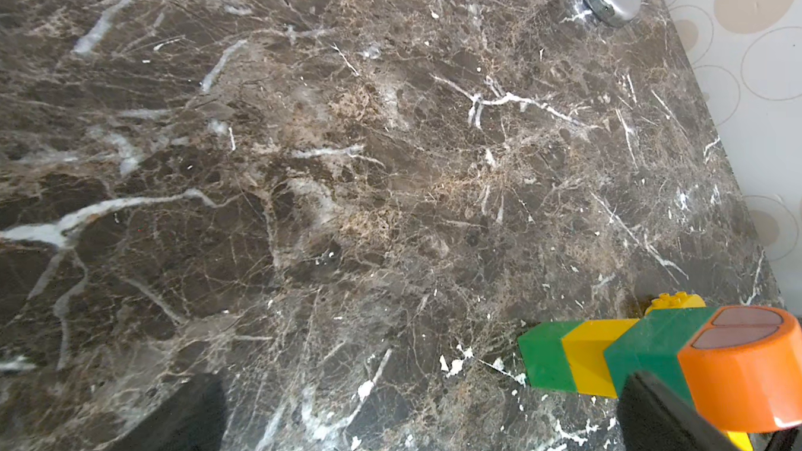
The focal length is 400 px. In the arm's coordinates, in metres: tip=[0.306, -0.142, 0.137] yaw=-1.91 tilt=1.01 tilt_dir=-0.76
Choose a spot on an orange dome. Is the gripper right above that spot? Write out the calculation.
Orange dome: pixel (749, 369)
Where the gripper would land: (276, 375)
Gap right in the picture ≈ 0.159 m
Gap up in the picture ≈ 0.002 m
Picture right, in the arm's axes = (cos(yaw), sin(yaw)) = (cos(-1.91), sin(-1.91)) = (-0.333, -0.943)
Picture up, in the arm's axes = (-sin(yaw), cos(yaw)) = (0.943, -0.333)
Move = gap right × picture right + gap up × picture up = 0.159 × (-0.333, -0.943) + 0.002 × (0.943, -0.333) = (-0.051, -0.151) m
Target = tip + move = (0.306, -0.142) + (-0.051, -0.151) = (0.255, -0.293) m
Distance to move = √((-0.051)² + (-0.151)²) = 0.159 m
Lined up (within 0.02 m)? 0.159 ≥ 0.02, so no
